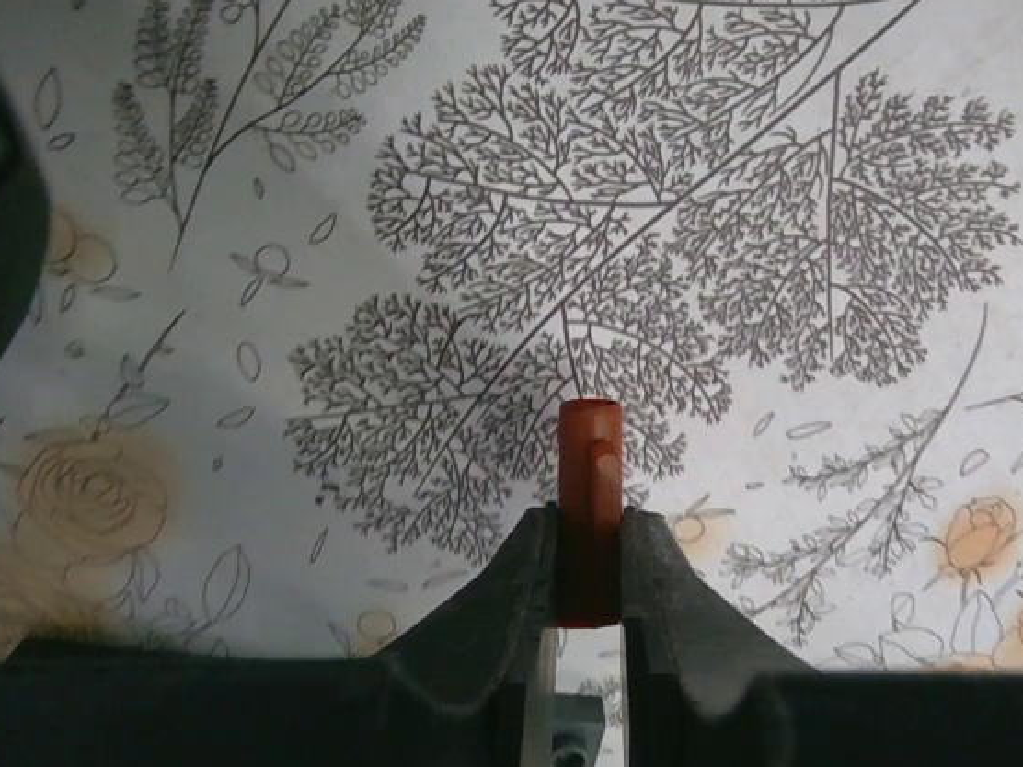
- Please estimate the real-world length of the small orange-red cap, taking its longest visible dimension. Measure in centimeters.
- about 3.7 centimetres
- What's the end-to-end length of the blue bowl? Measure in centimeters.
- no blue bowl in this image
